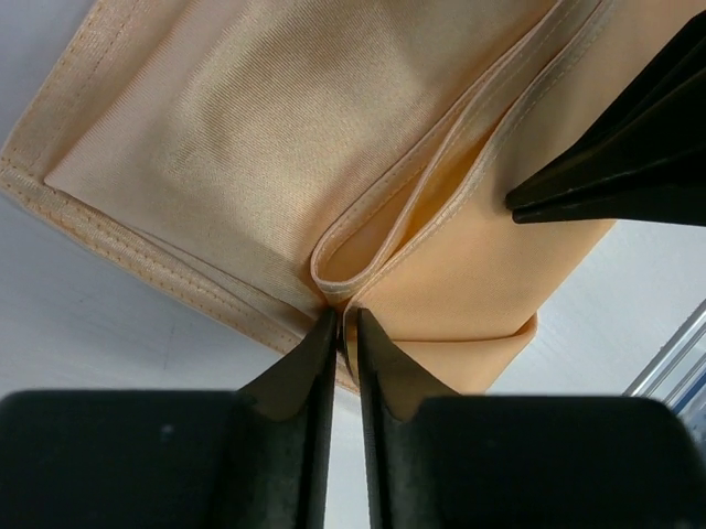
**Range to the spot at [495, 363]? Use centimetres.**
18.7

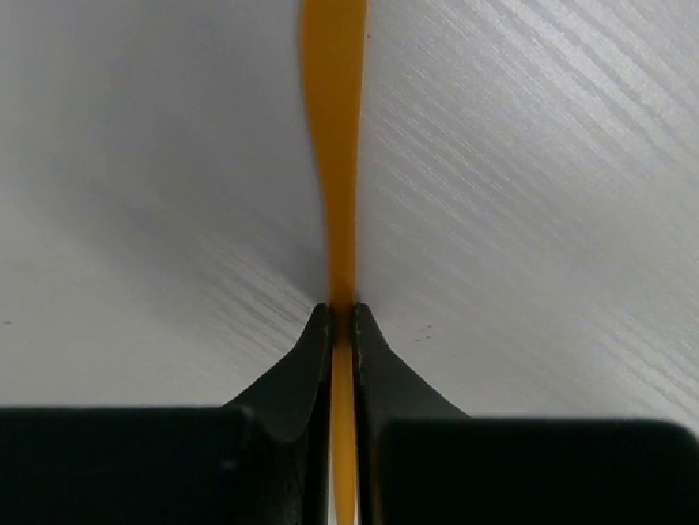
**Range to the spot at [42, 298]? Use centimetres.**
15.4

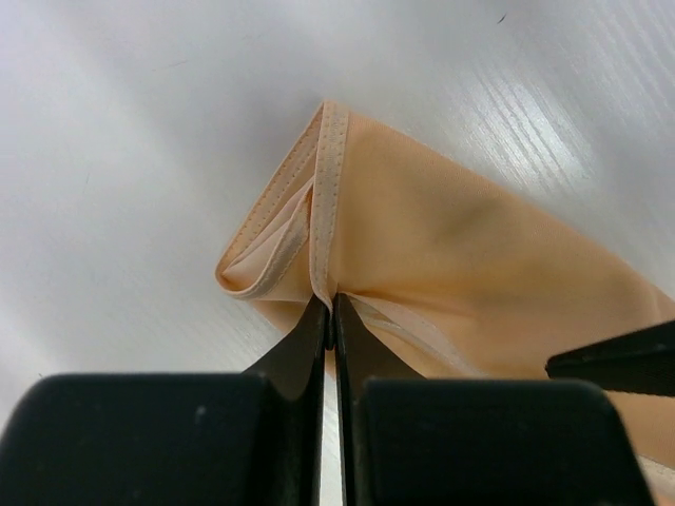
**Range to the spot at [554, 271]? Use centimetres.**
15.1

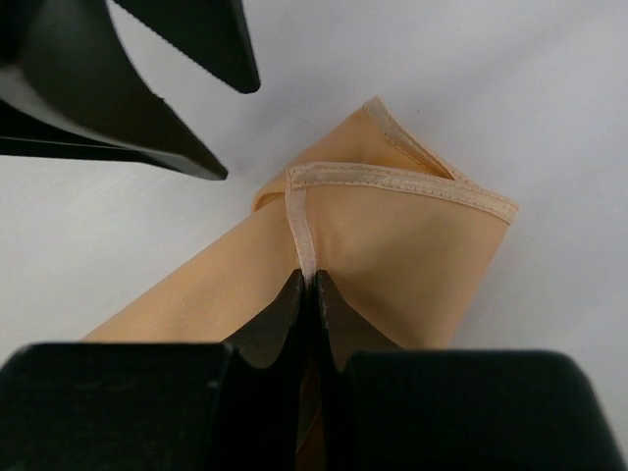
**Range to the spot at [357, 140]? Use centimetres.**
15.7

